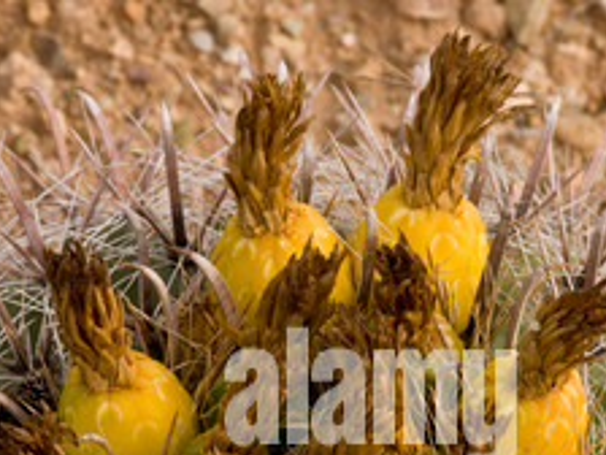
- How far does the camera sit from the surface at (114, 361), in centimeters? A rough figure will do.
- Maybe 45 cm.
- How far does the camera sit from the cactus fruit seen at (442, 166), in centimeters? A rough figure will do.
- Maybe 48 cm.
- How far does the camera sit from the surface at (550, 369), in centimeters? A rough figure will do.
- Maybe 45 cm.
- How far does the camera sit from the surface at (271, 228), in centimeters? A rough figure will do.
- Maybe 48 cm.
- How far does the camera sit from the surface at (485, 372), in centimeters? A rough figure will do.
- Maybe 46 cm.
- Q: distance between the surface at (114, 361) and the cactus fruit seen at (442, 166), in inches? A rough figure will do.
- I'd say 4 in.
